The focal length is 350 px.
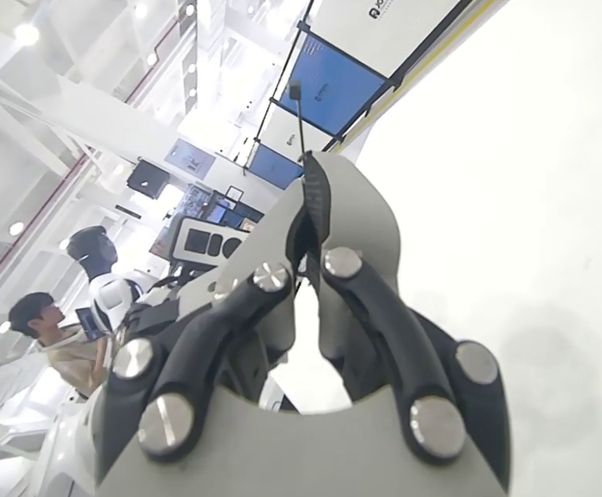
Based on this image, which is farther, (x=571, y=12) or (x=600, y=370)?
(x=571, y=12)

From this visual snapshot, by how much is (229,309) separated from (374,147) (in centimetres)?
62.2

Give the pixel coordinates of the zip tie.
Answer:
(295,91)

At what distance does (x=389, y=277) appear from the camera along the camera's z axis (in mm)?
97

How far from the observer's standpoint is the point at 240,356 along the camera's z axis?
0.09 meters

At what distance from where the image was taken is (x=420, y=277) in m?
0.34

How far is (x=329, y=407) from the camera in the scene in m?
0.41

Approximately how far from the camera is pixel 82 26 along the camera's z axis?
137.84 inches

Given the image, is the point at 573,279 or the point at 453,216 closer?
the point at 573,279

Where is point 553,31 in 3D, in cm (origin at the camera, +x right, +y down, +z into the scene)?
(24.1, -20.5, 27.3)

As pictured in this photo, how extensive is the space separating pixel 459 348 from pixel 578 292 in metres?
0.16

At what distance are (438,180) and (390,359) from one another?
0.34 metres

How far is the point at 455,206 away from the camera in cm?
32.6

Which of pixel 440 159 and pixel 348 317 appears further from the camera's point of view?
pixel 440 159

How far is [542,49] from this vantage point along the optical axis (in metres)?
0.28

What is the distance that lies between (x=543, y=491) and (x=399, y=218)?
29.4 centimetres

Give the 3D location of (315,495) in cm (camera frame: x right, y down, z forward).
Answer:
(0.3, 3.6, 6.1)

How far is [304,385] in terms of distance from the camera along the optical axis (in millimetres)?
500
